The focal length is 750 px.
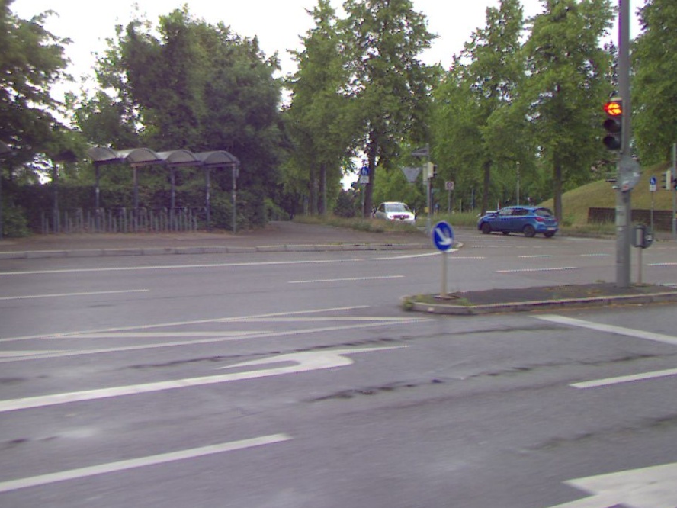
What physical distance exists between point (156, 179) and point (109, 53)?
5.38 m

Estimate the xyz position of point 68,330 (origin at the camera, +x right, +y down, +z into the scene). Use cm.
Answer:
(-283, 80, 762)

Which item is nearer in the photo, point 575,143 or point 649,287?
point 649,287

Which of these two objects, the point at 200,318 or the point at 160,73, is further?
the point at 160,73

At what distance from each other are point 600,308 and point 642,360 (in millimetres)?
3653

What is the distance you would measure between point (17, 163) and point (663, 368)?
2264 cm

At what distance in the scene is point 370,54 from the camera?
112ft

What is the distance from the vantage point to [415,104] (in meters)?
36.3

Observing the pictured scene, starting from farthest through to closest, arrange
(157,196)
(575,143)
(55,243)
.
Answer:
(575,143), (157,196), (55,243)

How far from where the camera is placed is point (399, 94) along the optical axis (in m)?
35.1

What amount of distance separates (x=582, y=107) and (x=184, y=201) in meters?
23.2

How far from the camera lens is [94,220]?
2459cm

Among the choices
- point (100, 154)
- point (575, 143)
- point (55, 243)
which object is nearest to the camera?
point (55, 243)

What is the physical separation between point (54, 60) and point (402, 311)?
1639 cm

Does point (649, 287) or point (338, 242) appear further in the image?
point (338, 242)

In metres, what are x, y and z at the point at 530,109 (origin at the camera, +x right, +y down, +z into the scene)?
(10.92, -8.16, 46.18)

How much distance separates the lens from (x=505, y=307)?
10891 mm

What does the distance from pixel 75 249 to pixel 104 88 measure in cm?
1490

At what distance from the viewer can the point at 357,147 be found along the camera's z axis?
3488 cm

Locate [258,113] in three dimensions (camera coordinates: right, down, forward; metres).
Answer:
(-3.15, -5.34, 29.35)

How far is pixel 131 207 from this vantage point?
25897 mm

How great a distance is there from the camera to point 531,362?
750 centimetres

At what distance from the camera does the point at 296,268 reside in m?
15.3
